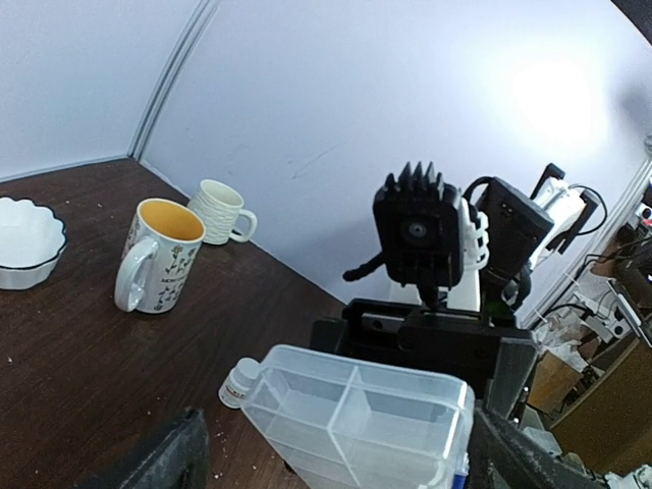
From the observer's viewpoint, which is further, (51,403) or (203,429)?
(51,403)

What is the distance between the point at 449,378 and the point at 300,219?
0.665 metres

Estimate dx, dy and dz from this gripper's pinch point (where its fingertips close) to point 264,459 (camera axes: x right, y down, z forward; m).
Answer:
(-0.076, 0.163, 0.219)

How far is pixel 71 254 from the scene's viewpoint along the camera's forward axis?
14.42 inches

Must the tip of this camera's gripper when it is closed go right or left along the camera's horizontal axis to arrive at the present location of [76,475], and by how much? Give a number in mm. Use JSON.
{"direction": "left", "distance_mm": 211}

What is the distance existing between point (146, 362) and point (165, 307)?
82mm

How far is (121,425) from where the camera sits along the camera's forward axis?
24.9 centimetres

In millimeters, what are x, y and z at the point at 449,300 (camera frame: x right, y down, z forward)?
(65, 26, 186)

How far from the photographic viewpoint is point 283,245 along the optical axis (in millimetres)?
748

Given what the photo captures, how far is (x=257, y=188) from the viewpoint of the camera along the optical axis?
0.723 meters

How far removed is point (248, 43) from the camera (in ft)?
2.058

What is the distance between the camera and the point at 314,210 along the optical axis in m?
0.717

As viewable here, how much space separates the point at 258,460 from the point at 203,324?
0.643 feet

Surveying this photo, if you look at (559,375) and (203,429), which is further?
(559,375)

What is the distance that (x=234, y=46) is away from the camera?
63.3 centimetres

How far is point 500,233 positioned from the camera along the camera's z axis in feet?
0.679

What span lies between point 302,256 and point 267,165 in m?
0.210

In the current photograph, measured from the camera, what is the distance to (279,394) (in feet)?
0.301

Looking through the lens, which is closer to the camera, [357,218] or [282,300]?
[282,300]

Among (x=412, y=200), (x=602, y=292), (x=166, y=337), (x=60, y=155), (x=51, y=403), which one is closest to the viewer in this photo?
(x=412, y=200)

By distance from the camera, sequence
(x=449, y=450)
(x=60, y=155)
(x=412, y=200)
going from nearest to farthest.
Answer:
(x=449, y=450), (x=412, y=200), (x=60, y=155)

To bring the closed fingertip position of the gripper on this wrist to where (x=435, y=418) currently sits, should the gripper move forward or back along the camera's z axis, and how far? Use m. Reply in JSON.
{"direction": "back", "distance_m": 0.017}

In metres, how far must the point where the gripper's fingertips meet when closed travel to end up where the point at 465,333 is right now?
0.087

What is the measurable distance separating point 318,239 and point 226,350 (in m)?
0.369

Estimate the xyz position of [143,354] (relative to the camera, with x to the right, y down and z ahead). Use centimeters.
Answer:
(-21.4, 11.1, 33.1)

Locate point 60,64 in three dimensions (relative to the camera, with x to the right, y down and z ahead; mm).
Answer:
(-441, -305, 371)

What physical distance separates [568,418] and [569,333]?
250.1 centimetres
